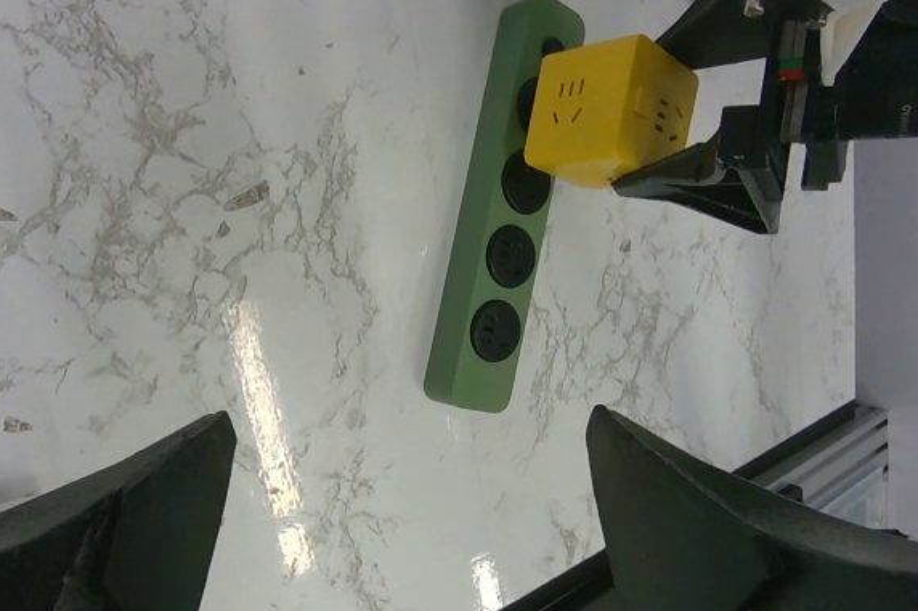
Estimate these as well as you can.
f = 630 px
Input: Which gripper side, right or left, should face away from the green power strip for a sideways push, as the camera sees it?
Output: left
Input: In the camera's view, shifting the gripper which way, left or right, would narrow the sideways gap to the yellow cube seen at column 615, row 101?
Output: right
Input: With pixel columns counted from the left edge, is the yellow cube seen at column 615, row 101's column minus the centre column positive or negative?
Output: positive
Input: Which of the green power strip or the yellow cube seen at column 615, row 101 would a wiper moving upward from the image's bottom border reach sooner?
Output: the green power strip
